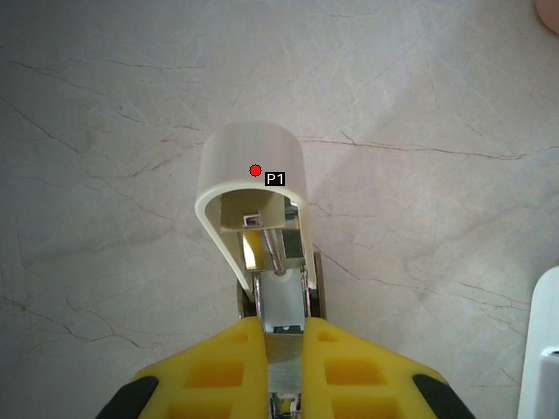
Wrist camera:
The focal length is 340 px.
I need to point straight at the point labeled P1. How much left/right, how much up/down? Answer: Left by 0.5 cm and up by 5.1 cm.
